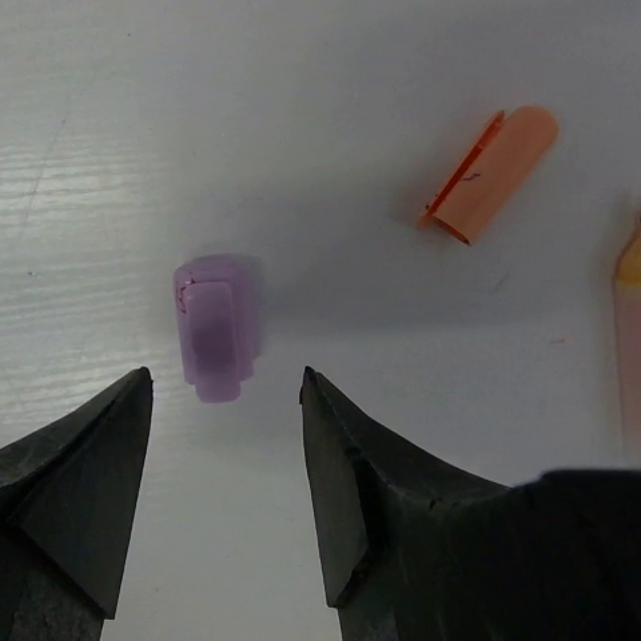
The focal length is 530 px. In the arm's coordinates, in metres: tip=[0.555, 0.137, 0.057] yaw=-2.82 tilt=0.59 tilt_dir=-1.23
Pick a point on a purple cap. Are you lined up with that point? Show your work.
Purple cap: at (212, 287)
Going straight down, the gripper lands at: (228, 358)
Gap right in the image ≈ -0.005 m
Gap up in the image ≈ 0.023 m
Image right, in the arm's axes = (cos(yaw), sin(yaw)) = (cos(-2.82), sin(-2.82)) = (-0.949, -0.316)
Image up, in the arm's axes = (-sin(yaw), cos(yaw)) = (0.316, -0.949)
Move = gap right · image right + gap up · image up = -0.005 · (-0.949, -0.316) + 0.023 · (0.316, -0.949) = (0.012, -0.020) m
Goal = tip + move = (0.555, 0.137) + (0.012, -0.020) = (0.567, 0.117) m
Distance to move = √(0.012² + (-0.020)²) = 0.023 m
Lined up (within 0.02 m)? 0.023 ≥ 0.02, so no
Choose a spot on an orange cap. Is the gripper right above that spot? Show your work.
Orange cap: at (513, 143)
Going straight down, the gripper lands at: (228, 358)
Gap right in the image ≈ 0.080 m
Gap up in the image ≈ 0.065 m
Image right, in the arm's axes = (cos(yaw), sin(yaw)) = (cos(-2.82), sin(-2.82)) = (-0.949, -0.316)
Image up, in the arm's axes = (-sin(yaw), cos(yaw)) = (0.316, -0.949)
Move = gap right · image right + gap up · image up = 0.080 · (-0.949, -0.316) + 0.065 · (0.316, -0.949) = (-0.055, -0.087) m
Goal = tip + move = (0.555, 0.137) + (-0.055, -0.087) = (0.500, 0.050) m
Distance to move = √((-0.055)² + (-0.087)²) = 0.103 m
Lined up (within 0.02 m)? 0.103 ≥ 0.02, so no
